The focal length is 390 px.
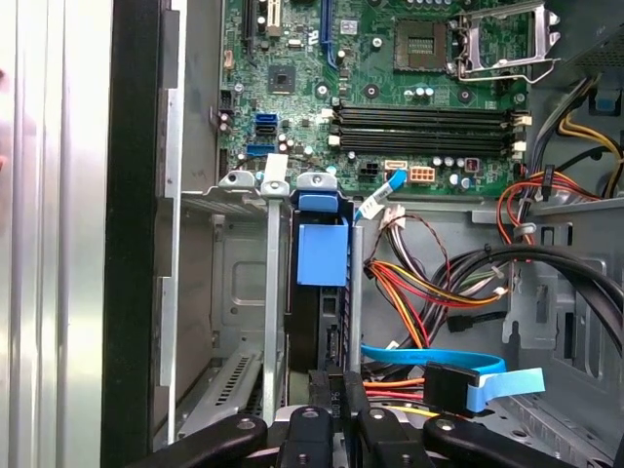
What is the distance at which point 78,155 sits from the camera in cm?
32.4

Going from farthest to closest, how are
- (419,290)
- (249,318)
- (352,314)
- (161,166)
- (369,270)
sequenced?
(249,318) → (369,270) → (419,290) → (352,314) → (161,166)

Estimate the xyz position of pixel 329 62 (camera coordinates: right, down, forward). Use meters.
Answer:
(0.013, -0.135, 0.293)

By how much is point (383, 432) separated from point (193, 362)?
18.0 centimetres

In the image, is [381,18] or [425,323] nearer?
[425,323]

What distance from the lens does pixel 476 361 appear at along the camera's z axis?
0.18 m

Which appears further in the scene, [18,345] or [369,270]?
[18,345]

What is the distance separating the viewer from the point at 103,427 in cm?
14.9

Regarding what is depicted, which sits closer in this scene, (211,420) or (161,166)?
(161,166)

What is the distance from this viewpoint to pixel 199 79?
260mm

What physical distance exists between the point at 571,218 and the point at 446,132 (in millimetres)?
110

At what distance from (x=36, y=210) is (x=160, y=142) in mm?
245

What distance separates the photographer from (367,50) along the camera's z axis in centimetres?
30.7

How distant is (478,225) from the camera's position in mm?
318

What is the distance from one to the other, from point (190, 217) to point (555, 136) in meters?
0.30

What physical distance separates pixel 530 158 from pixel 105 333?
320 millimetres

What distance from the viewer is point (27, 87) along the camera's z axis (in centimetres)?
32.4

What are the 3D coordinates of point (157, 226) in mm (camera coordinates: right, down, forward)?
(-62, -5, 155)

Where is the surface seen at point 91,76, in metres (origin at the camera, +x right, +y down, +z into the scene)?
(-0.187, -0.138, 0.323)

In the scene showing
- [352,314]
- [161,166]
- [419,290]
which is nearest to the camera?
[161,166]

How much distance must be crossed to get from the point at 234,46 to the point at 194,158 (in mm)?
113

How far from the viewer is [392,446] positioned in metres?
0.09

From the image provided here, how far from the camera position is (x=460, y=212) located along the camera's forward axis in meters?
0.32
